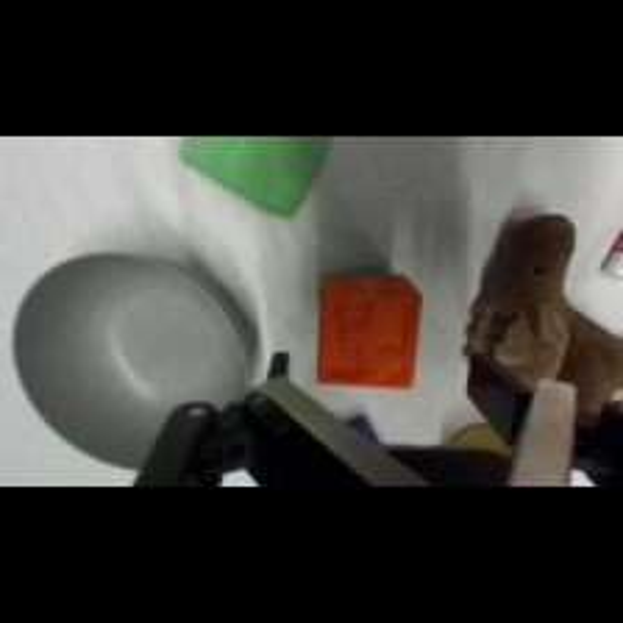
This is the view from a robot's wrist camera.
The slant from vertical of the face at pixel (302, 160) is 46°.
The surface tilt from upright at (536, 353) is 55°.
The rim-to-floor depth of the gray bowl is 2.3 in.
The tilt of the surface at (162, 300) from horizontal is 3°.
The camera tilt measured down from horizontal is 73°.
